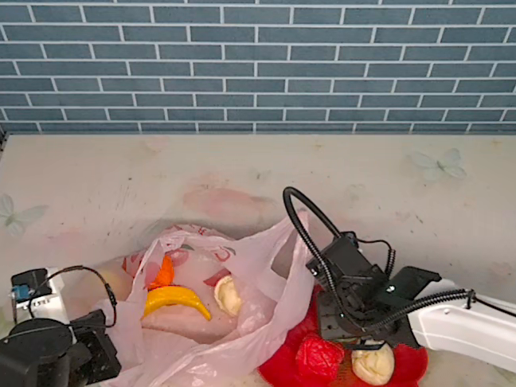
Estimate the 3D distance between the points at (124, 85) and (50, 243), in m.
0.34
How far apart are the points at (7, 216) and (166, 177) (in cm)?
30.7
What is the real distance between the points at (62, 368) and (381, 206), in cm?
72.5
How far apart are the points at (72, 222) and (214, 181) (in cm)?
27.9
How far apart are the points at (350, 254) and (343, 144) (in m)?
0.56
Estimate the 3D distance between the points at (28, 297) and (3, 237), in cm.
50.5
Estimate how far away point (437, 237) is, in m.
1.08
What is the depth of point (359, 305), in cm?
68.9
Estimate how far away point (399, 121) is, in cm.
125.3
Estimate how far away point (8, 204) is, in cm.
111.8
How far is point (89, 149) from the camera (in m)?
1.23
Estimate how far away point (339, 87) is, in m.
1.18
